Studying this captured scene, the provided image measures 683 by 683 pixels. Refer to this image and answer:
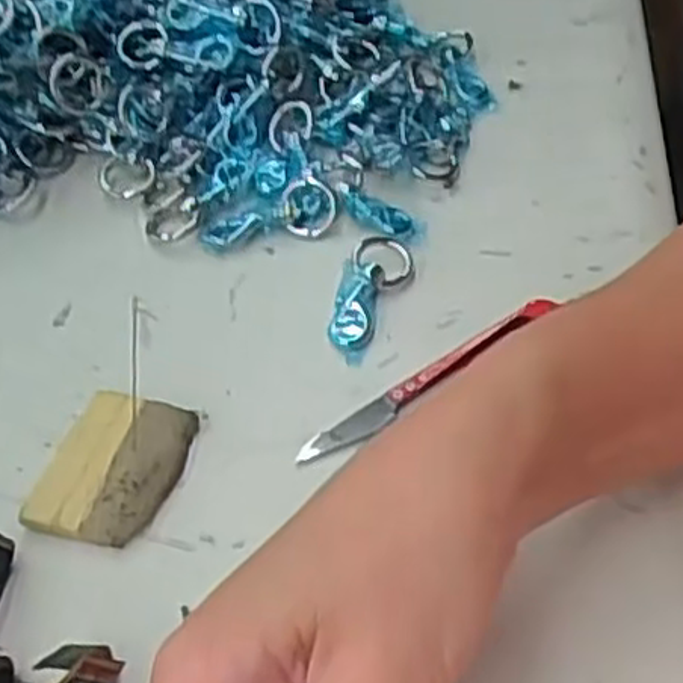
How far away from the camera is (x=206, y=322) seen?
37.6 centimetres

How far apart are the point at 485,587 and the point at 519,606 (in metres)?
0.070

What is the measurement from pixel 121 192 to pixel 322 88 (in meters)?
0.098

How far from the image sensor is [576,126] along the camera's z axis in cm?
43.6

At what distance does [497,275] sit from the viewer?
37.7 centimetres

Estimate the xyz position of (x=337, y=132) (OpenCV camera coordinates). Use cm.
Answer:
(-0.1, -8.7, 43.2)

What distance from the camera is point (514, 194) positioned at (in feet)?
1.342

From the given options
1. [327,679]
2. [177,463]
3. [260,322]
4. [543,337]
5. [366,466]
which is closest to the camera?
[327,679]

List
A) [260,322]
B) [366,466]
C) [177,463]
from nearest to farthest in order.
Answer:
[366,466], [177,463], [260,322]

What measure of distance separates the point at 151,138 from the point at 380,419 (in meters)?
0.171

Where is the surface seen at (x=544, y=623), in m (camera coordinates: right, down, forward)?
(0.058, 0.080, 0.281)

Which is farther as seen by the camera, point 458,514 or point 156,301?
point 156,301

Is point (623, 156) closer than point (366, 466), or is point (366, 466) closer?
point (366, 466)

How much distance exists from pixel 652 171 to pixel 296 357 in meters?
0.166

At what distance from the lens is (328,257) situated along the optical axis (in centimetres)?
39.2

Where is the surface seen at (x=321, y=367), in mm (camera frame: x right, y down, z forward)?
(-7, 9, 357)

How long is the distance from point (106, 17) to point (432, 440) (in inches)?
11.64

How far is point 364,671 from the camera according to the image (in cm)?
21.0

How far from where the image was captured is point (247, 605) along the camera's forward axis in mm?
222

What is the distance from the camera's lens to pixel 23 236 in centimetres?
41.8

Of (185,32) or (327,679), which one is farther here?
(185,32)

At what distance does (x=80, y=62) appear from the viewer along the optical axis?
16.61 inches

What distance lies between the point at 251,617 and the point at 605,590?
0.387 feet
